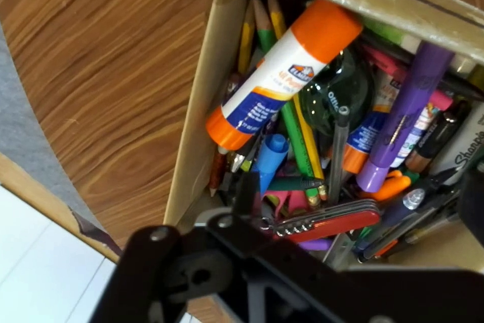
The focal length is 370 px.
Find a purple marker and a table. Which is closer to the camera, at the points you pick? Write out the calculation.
Purple marker: at (403, 115), depth ≈ 21.8 cm
Table: at (101, 74), depth ≈ 32.6 cm
Depths: 21.8 < 32.6
Closer: purple marker
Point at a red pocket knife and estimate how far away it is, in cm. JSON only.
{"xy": [329, 221], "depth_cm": 27.1}
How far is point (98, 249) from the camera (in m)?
2.146
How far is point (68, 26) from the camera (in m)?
0.303
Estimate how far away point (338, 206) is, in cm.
27.2
